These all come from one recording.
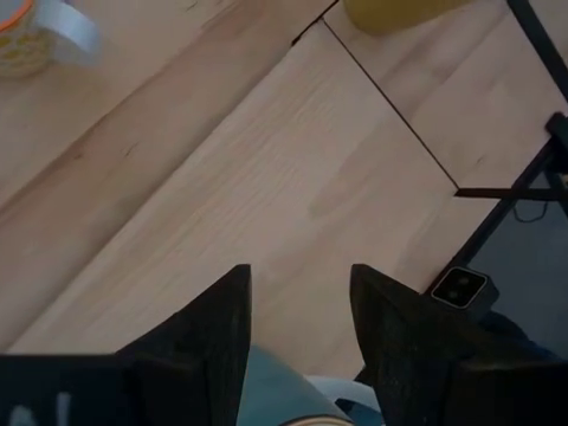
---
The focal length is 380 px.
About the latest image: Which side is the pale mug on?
left

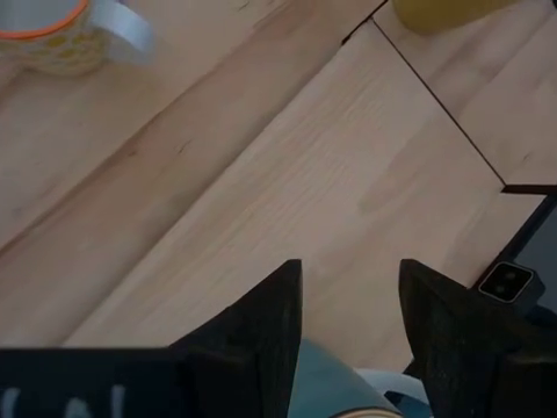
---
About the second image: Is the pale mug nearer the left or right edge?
left

